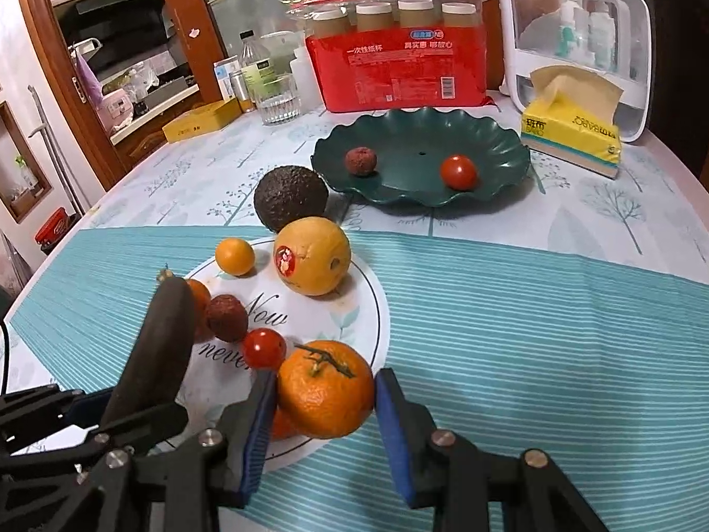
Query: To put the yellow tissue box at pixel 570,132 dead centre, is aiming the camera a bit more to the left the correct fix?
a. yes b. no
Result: b. no
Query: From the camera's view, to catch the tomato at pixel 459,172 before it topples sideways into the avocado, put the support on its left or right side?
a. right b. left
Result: b. left
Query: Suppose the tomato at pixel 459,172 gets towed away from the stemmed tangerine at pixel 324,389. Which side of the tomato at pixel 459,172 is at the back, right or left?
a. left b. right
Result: a. left
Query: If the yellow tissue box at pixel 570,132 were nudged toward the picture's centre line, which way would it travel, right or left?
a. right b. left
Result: b. left
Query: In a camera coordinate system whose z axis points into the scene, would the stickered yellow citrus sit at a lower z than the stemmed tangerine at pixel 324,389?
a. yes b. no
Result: b. no
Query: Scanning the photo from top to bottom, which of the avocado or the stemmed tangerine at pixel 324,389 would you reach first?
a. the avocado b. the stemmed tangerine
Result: a. the avocado
